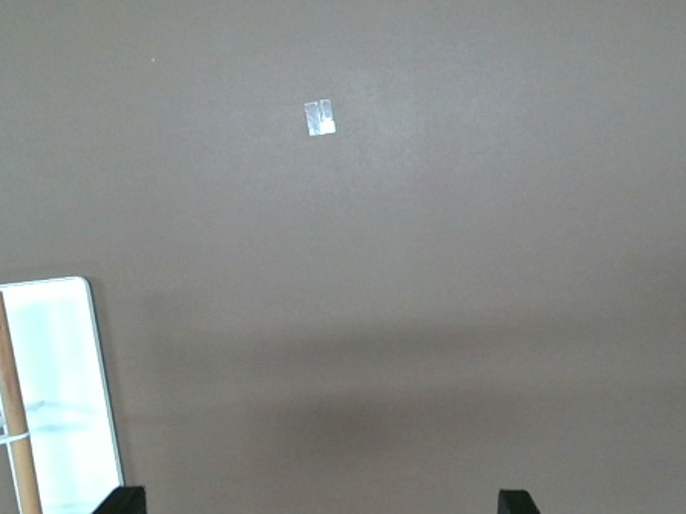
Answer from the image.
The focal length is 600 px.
The estimated depth of pixel (564,42) from the camera is 52.6 cm.
The camera depth at pixel (253,95) is 54.7 cm.
The distance between the lens and pixel (380,456) is 56.9 cm.
Looking through the camera, pixel (320,25) is about 53.8 cm away.
Pixel (320,26) sits 53.8 cm from the camera.
Judging by eye, pixel (676,5) is 51.7 cm from the camera.
The camera's distance to pixel (515,337) comes out to 55.1 cm.
distance from pixel (253,95) to pixel (564,42) is roughly 28.2 cm
